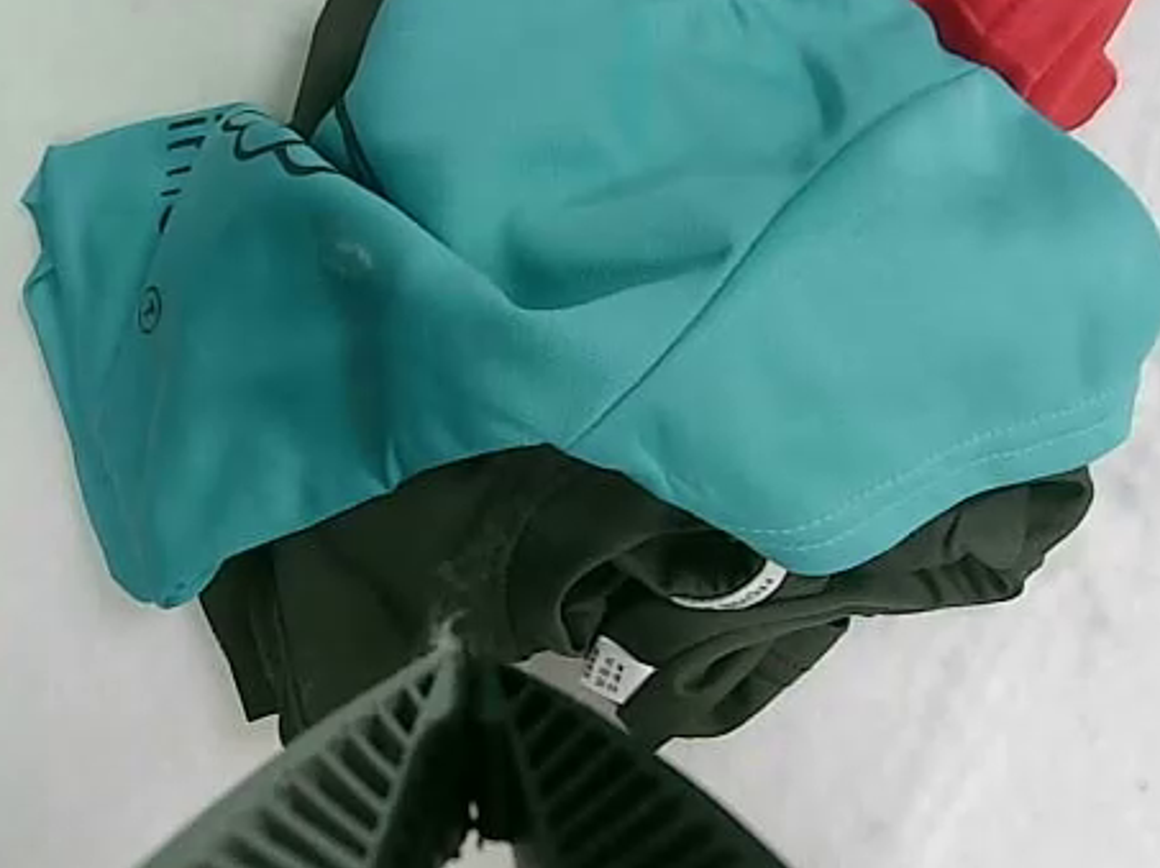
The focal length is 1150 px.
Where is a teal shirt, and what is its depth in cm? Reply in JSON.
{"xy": [720, 239], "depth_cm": 21.7}
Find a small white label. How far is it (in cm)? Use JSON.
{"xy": [618, 672], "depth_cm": 27.1}
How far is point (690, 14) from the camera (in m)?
0.25
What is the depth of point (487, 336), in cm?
21.3
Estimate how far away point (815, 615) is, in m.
0.26
